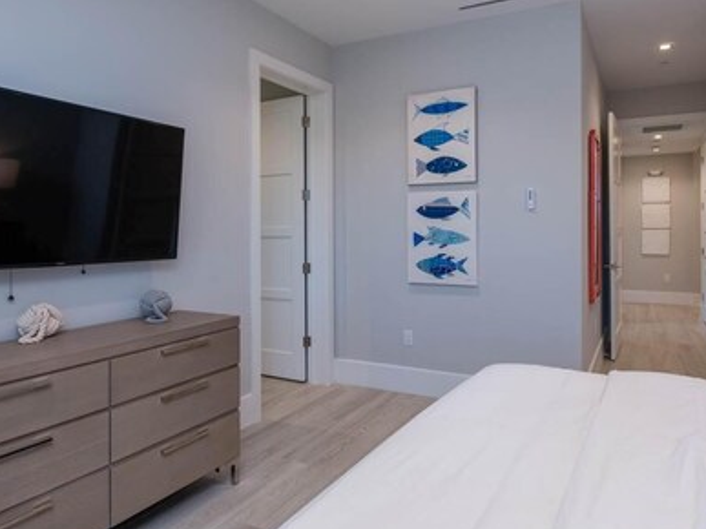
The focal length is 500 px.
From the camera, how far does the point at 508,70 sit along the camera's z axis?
3.25 meters

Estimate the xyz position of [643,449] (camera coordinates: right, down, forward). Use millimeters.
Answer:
(676, 427, 1119)

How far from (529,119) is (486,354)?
5.41 ft

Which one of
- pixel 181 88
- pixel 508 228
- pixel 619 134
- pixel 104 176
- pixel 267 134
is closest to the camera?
pixel 104 176

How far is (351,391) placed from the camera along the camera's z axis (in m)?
3.84

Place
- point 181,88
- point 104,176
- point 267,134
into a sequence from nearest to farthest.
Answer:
point 104,176
point 181,88
point 267,134

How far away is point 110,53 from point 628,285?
331 inches

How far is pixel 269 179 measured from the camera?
13.5 feet

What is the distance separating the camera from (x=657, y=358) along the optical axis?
4546mm

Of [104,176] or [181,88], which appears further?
[181,88]

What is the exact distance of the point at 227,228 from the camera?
3.03m

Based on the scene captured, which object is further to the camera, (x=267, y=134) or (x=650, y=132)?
(x=650, y=132)

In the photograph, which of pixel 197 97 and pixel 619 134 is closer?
pixel 197 97

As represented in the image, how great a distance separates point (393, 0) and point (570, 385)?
8.50 feet

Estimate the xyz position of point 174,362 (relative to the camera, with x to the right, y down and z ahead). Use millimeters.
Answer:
(-733, 400, 2185)

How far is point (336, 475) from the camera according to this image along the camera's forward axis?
2554 mm

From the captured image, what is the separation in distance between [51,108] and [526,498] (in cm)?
215

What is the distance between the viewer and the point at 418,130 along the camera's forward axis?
3.57m

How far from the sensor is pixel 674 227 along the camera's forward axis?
25.3ft

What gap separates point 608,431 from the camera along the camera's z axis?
1.23 m

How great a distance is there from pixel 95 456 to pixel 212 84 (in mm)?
1974

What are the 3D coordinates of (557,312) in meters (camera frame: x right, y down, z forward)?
(1.36, 0.31, 3.19)

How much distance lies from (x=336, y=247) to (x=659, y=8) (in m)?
2.81
